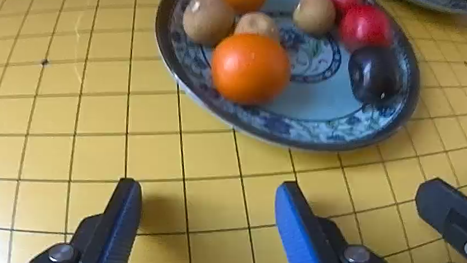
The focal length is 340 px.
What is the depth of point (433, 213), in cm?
10.7
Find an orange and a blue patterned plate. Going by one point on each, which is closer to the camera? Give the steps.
Orange: at (249, 65), depth ≈ 13.3 cm
Blue patterned plate: at (317, 113), depth ≈ 15.3 cm
Depths: 13.3 < 15.3
Closer to the camera: orange
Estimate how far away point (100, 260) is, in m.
0.074
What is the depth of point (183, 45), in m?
0.167
